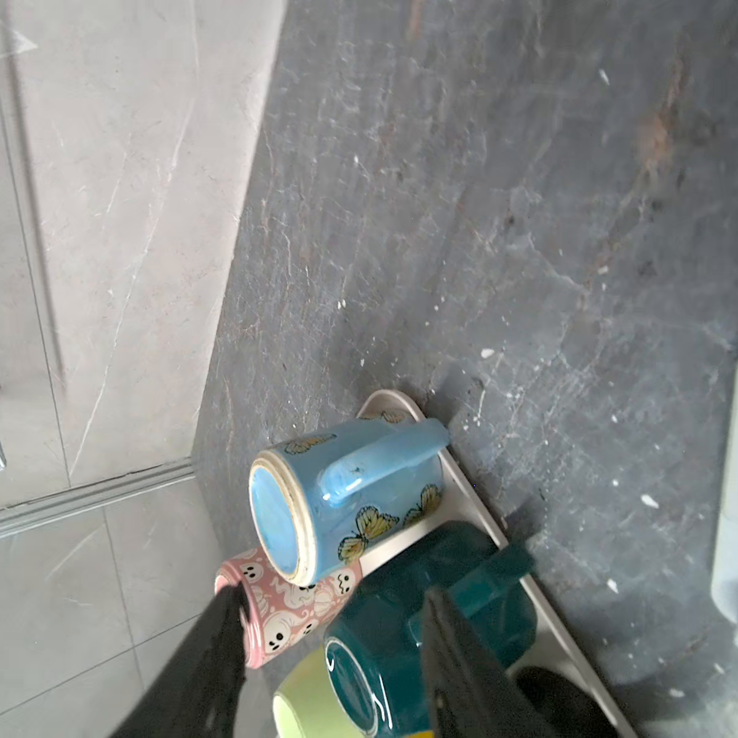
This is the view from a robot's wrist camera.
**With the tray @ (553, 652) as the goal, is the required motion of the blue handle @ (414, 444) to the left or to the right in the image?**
right

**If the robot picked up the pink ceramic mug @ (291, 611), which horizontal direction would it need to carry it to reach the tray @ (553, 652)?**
right

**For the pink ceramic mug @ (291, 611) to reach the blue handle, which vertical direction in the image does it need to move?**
up

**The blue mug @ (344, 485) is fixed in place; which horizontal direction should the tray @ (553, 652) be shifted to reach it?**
left

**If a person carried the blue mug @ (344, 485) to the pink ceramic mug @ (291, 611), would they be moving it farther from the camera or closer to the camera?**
farther

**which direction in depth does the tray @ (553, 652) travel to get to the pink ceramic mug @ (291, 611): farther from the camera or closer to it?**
farther

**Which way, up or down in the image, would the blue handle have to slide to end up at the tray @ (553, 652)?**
down

